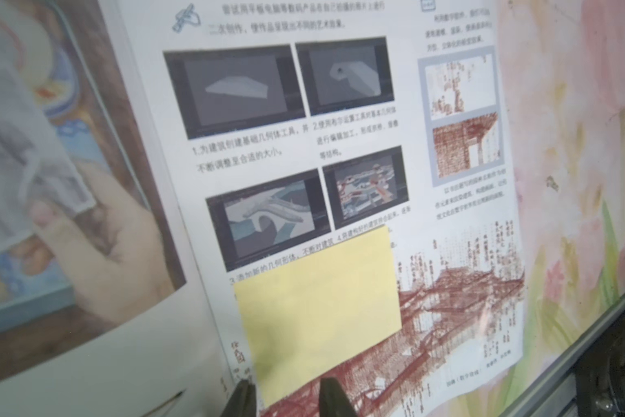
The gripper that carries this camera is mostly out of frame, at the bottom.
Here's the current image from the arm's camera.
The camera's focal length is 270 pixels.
- gripper-frame offset to the book @ (326, 139): Right by 1.5 cm, then up by 7.2 cm, then forward by 5.4 cm
